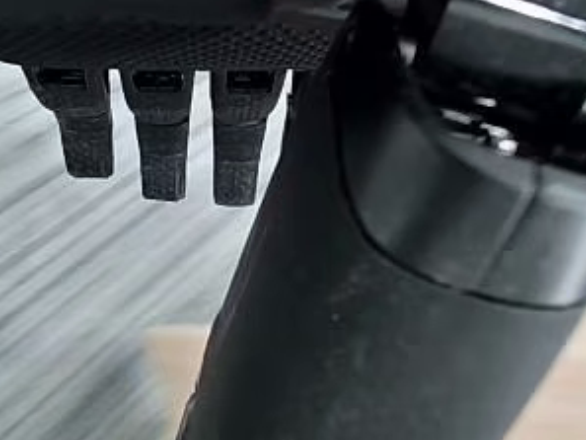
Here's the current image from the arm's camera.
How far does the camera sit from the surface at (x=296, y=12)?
Around 3 in
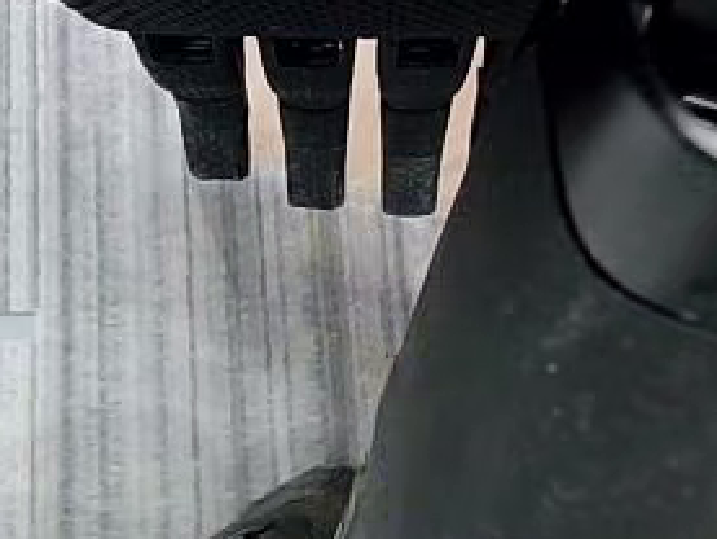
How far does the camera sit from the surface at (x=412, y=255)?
Around 28 in
